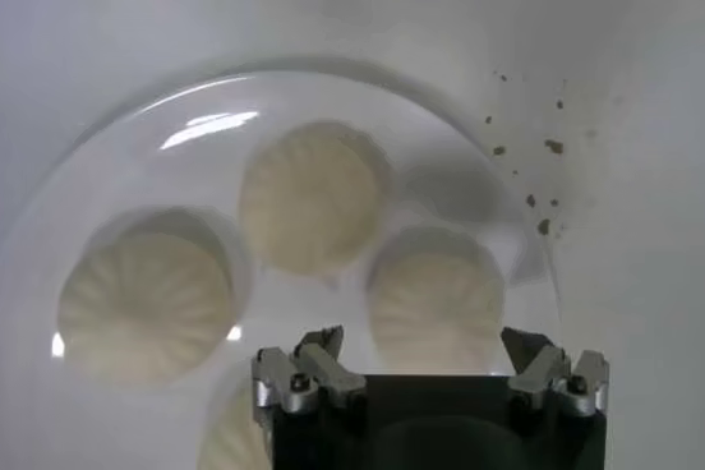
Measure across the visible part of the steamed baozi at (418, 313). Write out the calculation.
Physical size ≈ 8.5 cm
Opposite edges: (371, 313), (501, 313)
Apparent size = 501 - 371 = 130 px
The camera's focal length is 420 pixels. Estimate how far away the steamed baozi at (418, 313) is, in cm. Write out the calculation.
Depth = focal length * physical size / apparent size = 420 * 8.5 / 130 = 27.5 cm
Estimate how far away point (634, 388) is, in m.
0.299
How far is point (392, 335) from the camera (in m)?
0.266
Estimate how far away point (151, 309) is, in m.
0.234
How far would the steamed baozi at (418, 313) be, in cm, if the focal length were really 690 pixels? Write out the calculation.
Depth = focal length * physical size / apparent size = 690 * 8.5 / 130 = 45.1 cm
